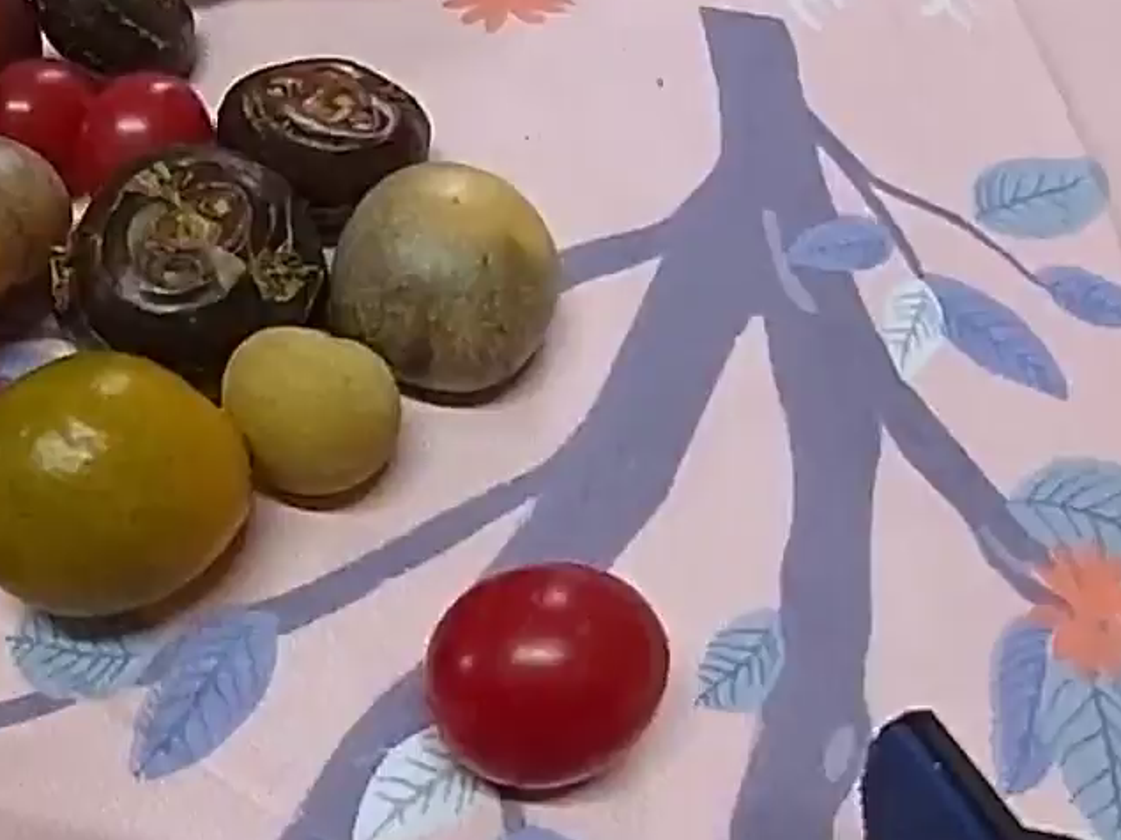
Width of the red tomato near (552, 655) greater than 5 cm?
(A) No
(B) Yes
(A) No
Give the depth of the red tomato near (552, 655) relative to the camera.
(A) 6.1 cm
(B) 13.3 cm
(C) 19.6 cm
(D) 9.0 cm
(B) 13.3 cm
